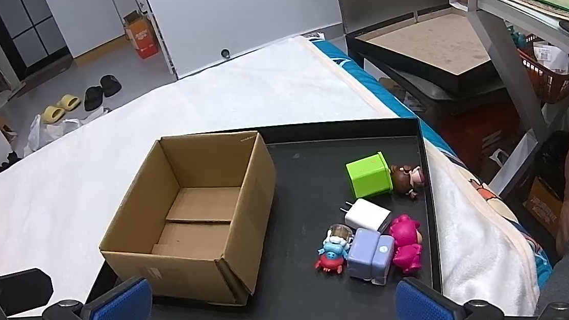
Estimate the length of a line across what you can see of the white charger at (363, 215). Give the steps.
Physical span ~ 4.6 cm
Edge pixels: (349, 209), (384, 224)
Apparent span = sqrt((384 - 349)**2 + (224 - 209)**2) = 38 px
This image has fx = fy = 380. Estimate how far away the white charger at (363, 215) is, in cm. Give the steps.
Depth = focal length * physical span / apparent span = 380 * 4.6 / 38 = 46.0 cm
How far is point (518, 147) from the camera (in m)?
0.699
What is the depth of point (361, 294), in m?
0.391
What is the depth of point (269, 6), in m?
1.666
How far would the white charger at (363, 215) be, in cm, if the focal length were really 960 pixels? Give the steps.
Depth = focal length * physical span / apparent span = 960 * 4.6 / 38 = 116.2 cm
